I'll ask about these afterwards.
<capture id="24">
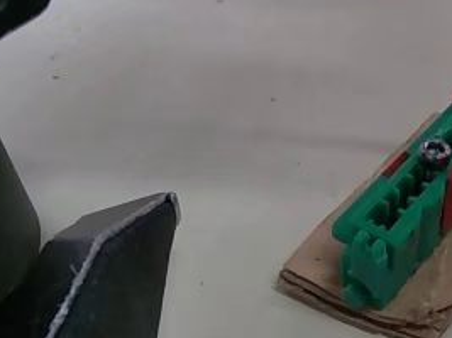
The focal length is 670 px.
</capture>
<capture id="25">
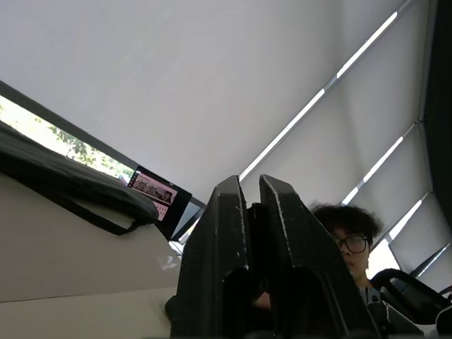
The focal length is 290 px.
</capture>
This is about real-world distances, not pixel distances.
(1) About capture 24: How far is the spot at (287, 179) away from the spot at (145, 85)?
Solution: The vector from the spot at (287, 179) to the spot at (145, 85) has a length of 4.3 cm.
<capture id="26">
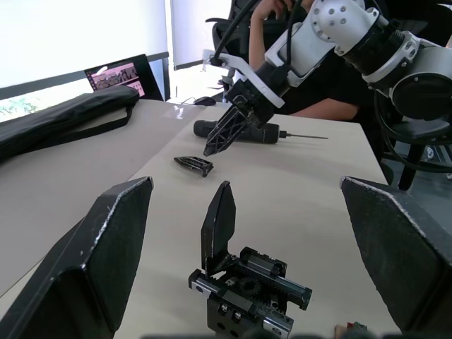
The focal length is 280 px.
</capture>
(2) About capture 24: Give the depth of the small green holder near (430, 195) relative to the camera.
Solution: The distance from the camera to the small green holder near (430, 195) is 9.9 cm.
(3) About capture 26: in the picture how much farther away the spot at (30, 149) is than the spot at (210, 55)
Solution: The depth of the spot at (30, 149) exceeds that of the spot at (210, 55) by 15.2 cm.
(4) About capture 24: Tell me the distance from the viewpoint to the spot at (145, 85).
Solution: The range from the camera to the spot at (145, 85) is 14.8 cm.
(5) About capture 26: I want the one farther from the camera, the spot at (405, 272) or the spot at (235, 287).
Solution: Looking at the spot at (405, 272) and the spot at (235, 287), the one further back is the spot at (235, 287).
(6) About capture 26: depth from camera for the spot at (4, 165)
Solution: The estimated depth of the spot at (4, 165) from the camera is 45.8 cm.
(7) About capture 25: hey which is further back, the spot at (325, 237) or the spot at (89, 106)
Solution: Ranking the spot at (325, 237) and the spot at (89, 106) by depth, the farther comes out as the spot at (89, 106).
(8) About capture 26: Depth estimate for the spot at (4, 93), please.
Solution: The spot at (4, 93) lies at roughly 75.9 cm from the camera.
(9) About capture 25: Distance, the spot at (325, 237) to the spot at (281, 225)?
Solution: The spot at (325, 237) and the spot at (281, 225) are 1.0 cm apart.
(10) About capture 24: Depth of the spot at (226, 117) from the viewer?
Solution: In camera coordinates, the spot at (226, 117) has a depth of 13.7 cm.
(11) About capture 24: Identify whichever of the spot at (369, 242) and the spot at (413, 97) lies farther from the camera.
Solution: Comparing how far the spot at (369, 242) and the spot at (413, 97) are from the camera, the farther is the spot at (413, 97).
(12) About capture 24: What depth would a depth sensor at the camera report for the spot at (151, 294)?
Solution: The spot at (151, 294) sits 9.6 cm from the camera.
